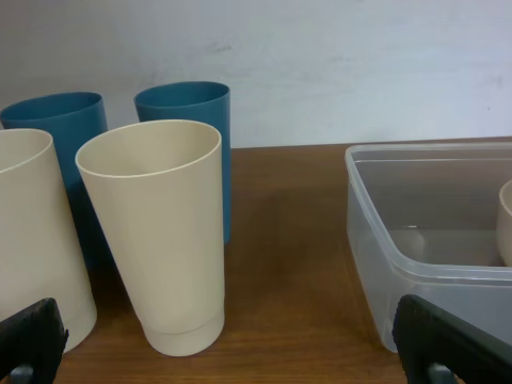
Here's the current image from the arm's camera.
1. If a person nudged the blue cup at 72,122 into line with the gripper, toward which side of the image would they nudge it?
right
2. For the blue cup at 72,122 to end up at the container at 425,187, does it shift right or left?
right
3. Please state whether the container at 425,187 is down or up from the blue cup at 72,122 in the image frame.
down
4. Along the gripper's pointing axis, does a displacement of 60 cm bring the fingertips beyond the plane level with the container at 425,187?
yep
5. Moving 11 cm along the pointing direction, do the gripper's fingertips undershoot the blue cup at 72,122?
yep
